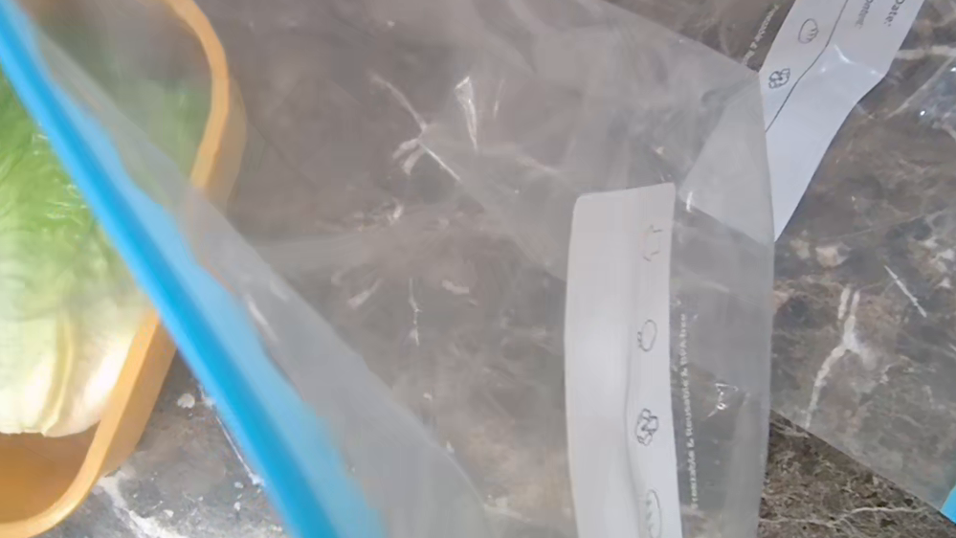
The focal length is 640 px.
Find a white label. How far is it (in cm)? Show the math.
Location: (859, 1)
Edge pixels: (765, 58), (854, 105)
Size in the image = sqrt((854 - 765)^2 + (105 - 58)^2) = 101 px
True size ≈ 4.9 cm
Depth = focal length * true size / size in the image = 640 * 4.9 / 101 = 31.0 cm
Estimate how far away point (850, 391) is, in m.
0.324
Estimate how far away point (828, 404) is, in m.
0.325
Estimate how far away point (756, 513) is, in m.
0.326
